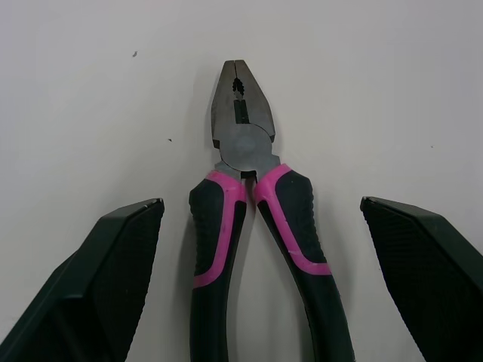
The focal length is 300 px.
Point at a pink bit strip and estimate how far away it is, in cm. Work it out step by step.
Pixel: (234, 190)
Edge pixels: (215, 279), (227, 175)
Span in the image = sqrt((227 - 215)^2 + (279 - 175)^2) = 105 px
Actual span ≈ 4.0 cm
Distance = focal length * actual span / span in the image = 300 * 4.0 / 105 = 11.4 cm
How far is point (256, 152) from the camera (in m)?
0.127
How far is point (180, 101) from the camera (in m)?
0.158
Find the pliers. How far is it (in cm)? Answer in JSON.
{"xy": [242, 121], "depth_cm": 13.3}
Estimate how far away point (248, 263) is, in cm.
12.5
